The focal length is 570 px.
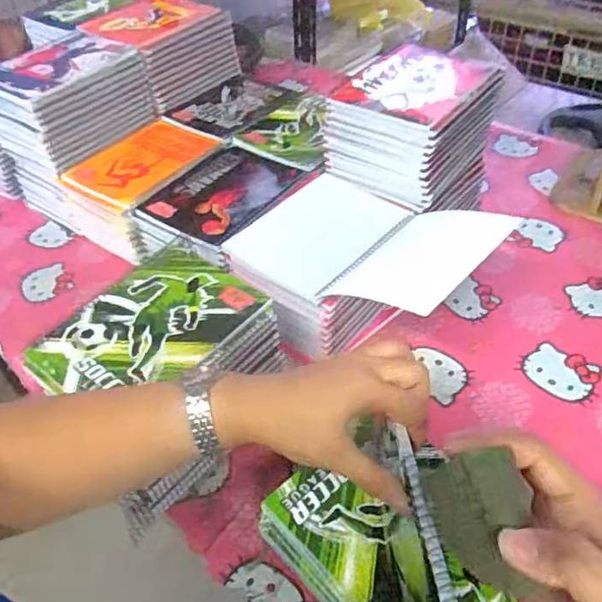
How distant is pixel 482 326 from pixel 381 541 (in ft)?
1.14

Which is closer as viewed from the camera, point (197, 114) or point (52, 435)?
point (52, 435)

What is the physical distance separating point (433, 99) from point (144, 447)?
546 mm

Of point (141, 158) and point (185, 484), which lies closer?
point (185, 484)

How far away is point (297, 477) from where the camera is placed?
50.9 centimetres

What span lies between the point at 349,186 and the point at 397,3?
113.5cm

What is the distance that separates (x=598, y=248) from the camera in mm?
807

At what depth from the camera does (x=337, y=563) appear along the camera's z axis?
0.46 m

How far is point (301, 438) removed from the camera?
1.201ft

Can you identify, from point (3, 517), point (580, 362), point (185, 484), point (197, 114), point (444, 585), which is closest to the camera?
point (3, 517)

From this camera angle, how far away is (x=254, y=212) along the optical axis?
73.5 cm

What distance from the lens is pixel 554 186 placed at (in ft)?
3.02

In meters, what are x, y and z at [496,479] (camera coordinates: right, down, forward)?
(0.088, 0.080, 0.255)

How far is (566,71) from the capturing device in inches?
92.07

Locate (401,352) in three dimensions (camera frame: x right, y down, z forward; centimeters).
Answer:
(7.1, 3.6, 39.9)

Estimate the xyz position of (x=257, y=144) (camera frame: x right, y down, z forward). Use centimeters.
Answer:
(-6.7, -23.9, 86.4)

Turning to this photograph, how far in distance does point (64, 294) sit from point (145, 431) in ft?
1.67

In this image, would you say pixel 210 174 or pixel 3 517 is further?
pixel 210 174

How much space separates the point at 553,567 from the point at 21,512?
318 mm

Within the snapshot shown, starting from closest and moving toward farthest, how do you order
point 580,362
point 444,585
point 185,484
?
point 444,585
point 185,484
point 580,362

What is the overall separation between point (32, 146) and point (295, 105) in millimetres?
410

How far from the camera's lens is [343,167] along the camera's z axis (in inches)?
30.15

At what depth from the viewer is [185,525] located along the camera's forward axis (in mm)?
567
